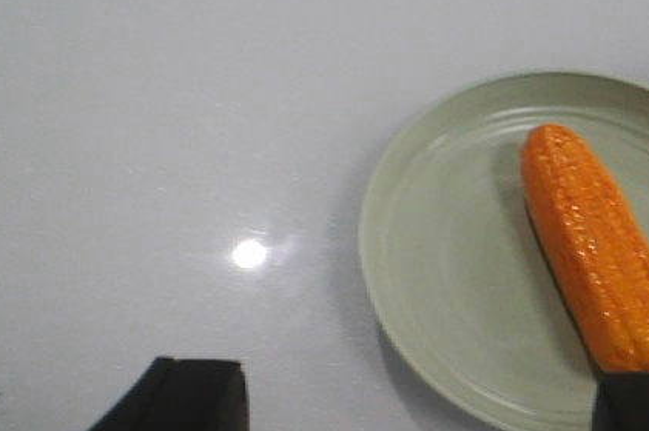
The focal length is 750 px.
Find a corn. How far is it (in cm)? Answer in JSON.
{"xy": [622, 304], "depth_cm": 31.0}
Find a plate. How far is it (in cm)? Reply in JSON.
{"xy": [464, 297], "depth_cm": 35.1}
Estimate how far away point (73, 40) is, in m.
0.432
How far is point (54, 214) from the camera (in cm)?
37.4
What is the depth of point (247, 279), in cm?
36.1
